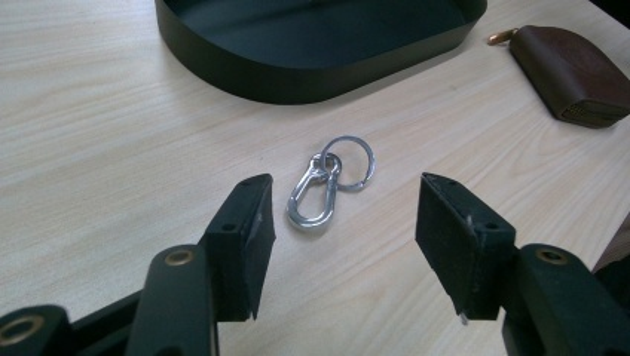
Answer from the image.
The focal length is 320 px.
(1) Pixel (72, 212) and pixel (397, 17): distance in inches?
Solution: roughly 11.1 inches
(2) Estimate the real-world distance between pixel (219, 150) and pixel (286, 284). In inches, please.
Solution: roughly 3.0 inches
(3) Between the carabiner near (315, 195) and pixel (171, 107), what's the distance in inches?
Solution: roughly 3.6 inches
